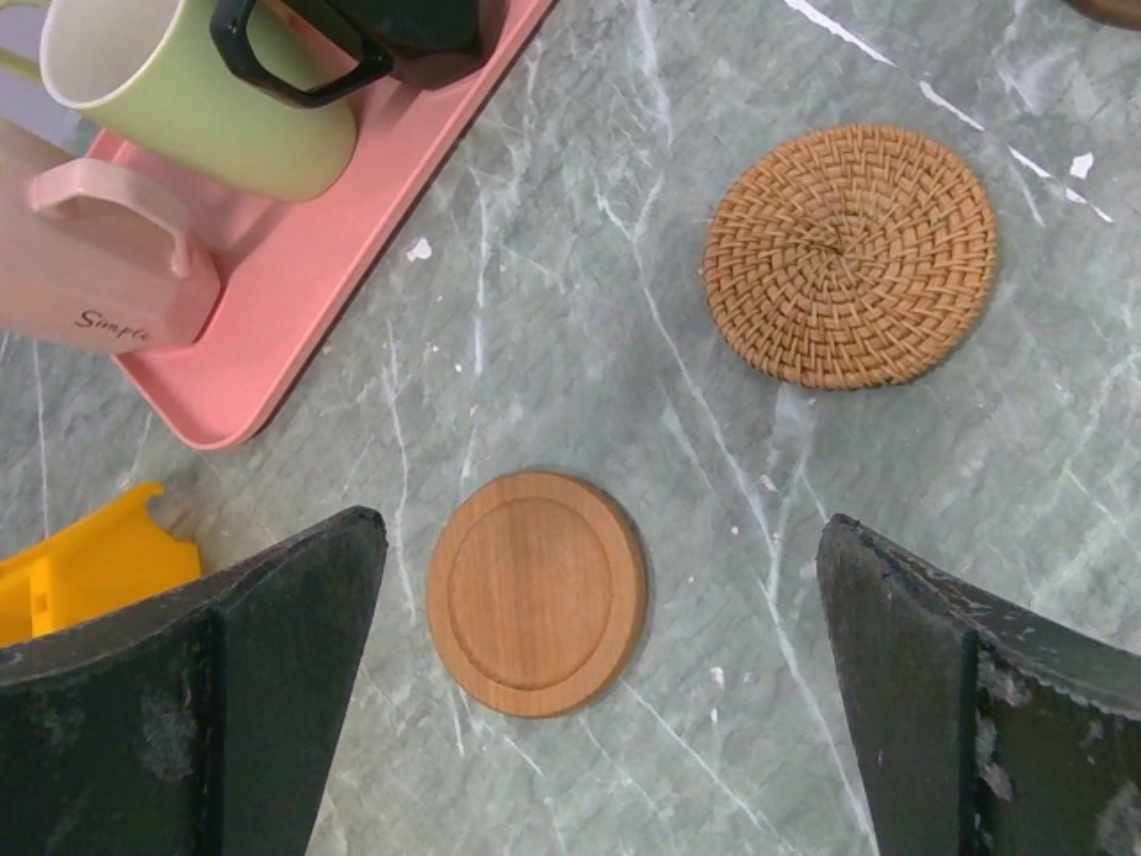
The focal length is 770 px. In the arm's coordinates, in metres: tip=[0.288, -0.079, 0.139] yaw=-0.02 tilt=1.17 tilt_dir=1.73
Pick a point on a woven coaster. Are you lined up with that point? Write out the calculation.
Woven coaster: at (853, 236)
Where the gripper would land if it went straight down: (752, 567)
Offset right in the picture: about 0.041 m
Offset up in the picture: about 0.112 m
Picture right, in the arm's axes = (cos(yaw), sin(yaw)) = (cos(-0.02), sin(-0.02)) = (1.000, -0.020)
Picture up, in the arm's axes = (-sin(yaw), cos(yaw)) = (0.020, 1.000)
Move = offset right * picture right + offset up * picture up = 0.041 * (1.000, -0.020) + 0.112 * (0.020, 1.000) = (0.043, 0.111) m
Target = tip + move = (0.288, -0.079) + (0.043, 0.111) = (0.331, 0.032) m
Length of the move = sqrt(0.043^2 + 0.111^2) = 0.119 m
Lined up (within 0.02 m)? 0.119 >= 0.02, so no
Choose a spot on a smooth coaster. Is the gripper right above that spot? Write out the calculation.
Smooth coaster: at (537, 562)
Where the gripper would land if it went straight down: (752, 567)
Offset right in the picture: about -0.079 m
Offset up in the picture: about 0.003 m
Picture right, in the arm's axes = (cos(yaw), sin(yaw)) = (cos(-0.02), sin(-0.02)) = (1.000, -0.020)
Picture up, in the arm's axes = (-sin(yaw), cos(yaw)) = (0.020, 1.000)
Move = offset right * picture right + offset up * picture up = -0.079 * (1.000, -0.020) + 0.003 * (0.020, 1.000) = (-0.079, 0.005) m
Target = tip + move = (0.288, -0.079) + (-0.079, 0.005) = (0.209, -0.074) m
Length of the move = sqrt((-0.079)^2 + 0.005^2) = 0.079 m
Lined up (within 0.02 m)? 0.079 >= 0.02, so no
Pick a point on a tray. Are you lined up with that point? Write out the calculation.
Tray: at (296, 250)
Where the gripper would land if it went straight down: (752, 567)
Offset right in the picture: about -0.216 m
Offset up in the picture: about 0.155 m
Picture right, in the arm's axes = (cos(yaw), sin(yaw)) = (cos(-0.02), sin(-0.02)) = (1.000, -0.020)
Picture up, in the arm's axes = (-sin(yaw), cos(yaw)) = (0.020, 1.000)
Move = offset right * picture right + offset up * picture up = -0.216 * (1.000, -0.020) + 0.155 * (0.020, 1.000) = (-0.213, 0.159) m
Target = tip + move = (0.288, -0.079) + (-0.213, 0.159) = (0.075, 0.080) m
Length of the move = sqrt((-0.213)^2 + 0.159^2) = 0.266 m
Lined up (within 0.02 m)? 0.266 >= 0.02, so no
